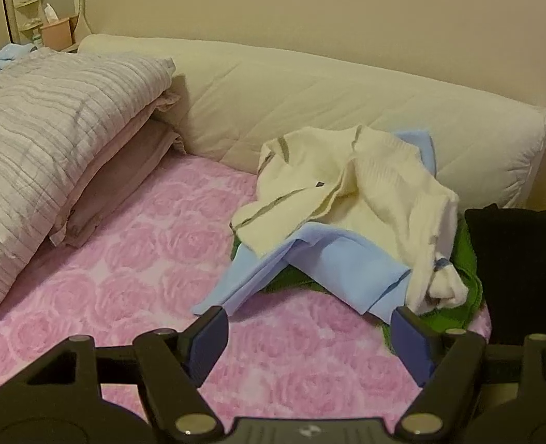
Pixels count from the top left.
Q1. What's the depth to the bolster at (369, 118)?
A) 546 mm
B) 1079 mm
C) 768 mm
D) 1517 mm
A1. C

Q2. What depth would a depth sensor at the camera report for the pink bedspread at (110, 284)?
A) 739 mm
B) 1556 mm
A2. A

Q3. Please report the distance between the lens and the point at (191, 49).
A) 986 mm
B) 2275 mm
C) 3455 mm
D) 1498 mm
A3. A

Q4. What's the distance to the point at (502, 28) from the camera position?
A) 665 mm
B) 314 mm
A4. A

